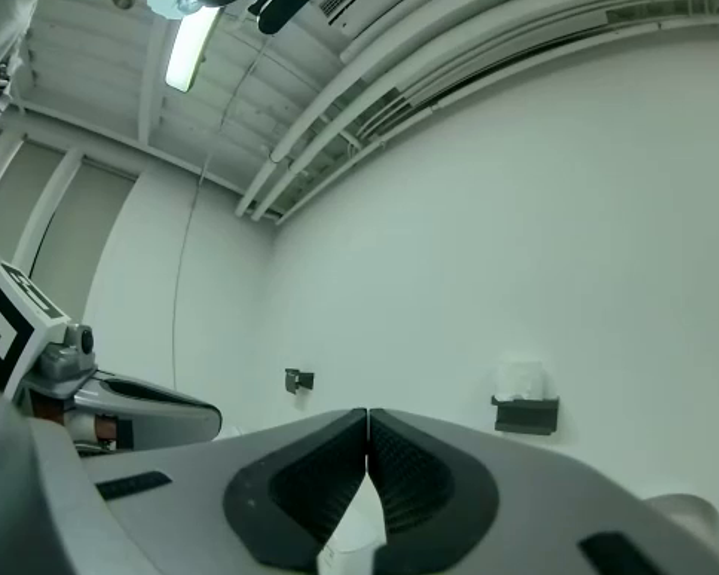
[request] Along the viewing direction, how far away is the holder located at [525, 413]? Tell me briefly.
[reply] 45.0 cm from the camera.
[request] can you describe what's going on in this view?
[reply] it's a wrist view in a plain room with pale walls, with grey gripper fingers with dark pads at the bottom and another grey gripper-like part off to the left. two small dark brackets are mounted on the wall, one with something whitish on it. overhead there's an exposed ceiling with pipes and a lit tube light.
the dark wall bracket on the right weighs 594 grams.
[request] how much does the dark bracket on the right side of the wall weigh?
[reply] it weighs 594 grams.
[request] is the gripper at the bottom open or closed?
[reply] it looks closed, with the dark finger pads pressed together.
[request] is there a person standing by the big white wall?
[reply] no, nobody's there
